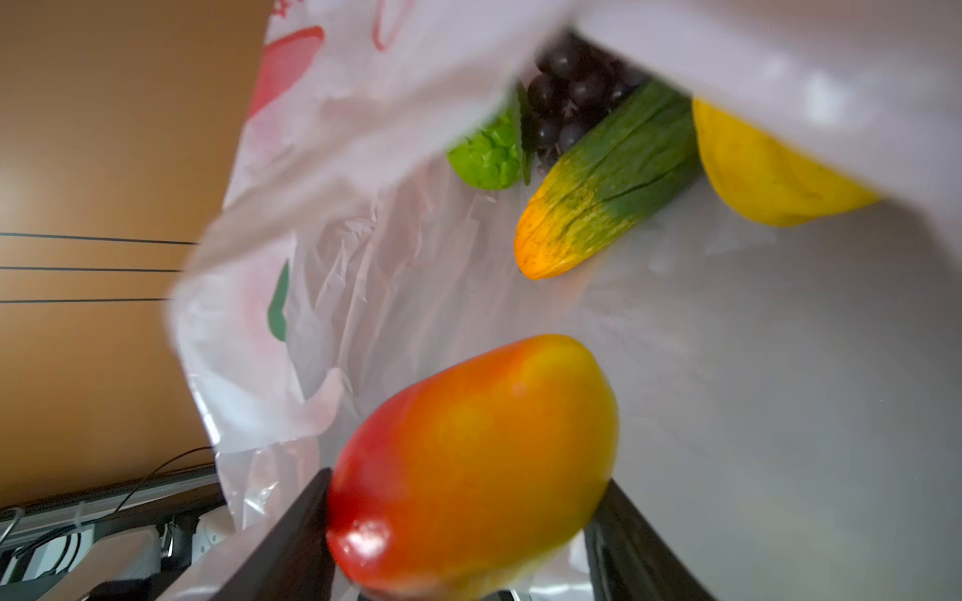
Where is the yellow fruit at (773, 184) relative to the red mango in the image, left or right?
Right
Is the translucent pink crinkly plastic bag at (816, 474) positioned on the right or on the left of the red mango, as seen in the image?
Right
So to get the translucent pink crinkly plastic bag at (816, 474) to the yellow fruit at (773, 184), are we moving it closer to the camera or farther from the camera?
Closer
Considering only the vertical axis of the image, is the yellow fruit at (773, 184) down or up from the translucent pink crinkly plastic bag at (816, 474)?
Up
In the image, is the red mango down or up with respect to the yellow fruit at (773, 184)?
Down
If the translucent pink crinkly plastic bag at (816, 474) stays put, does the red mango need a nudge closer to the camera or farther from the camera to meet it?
Farther
